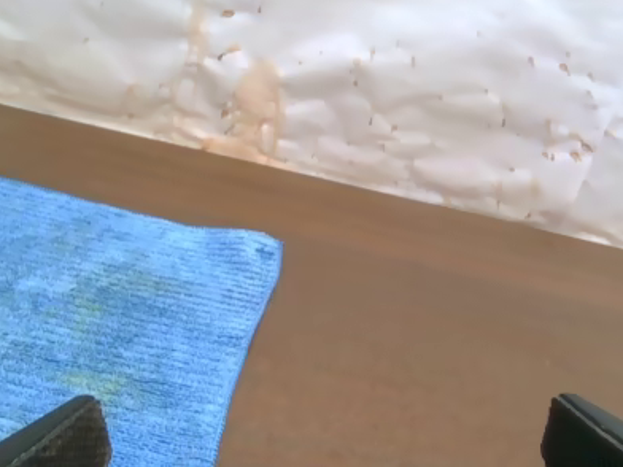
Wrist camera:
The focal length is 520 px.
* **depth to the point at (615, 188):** 59.6 centimeters
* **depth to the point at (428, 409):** 33.4 centimeters
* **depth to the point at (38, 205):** 43.4 centimeters
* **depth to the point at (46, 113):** 61.5 centimeters
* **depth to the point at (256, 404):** 30.9 centimeters
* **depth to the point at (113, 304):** 35.4 centimeters
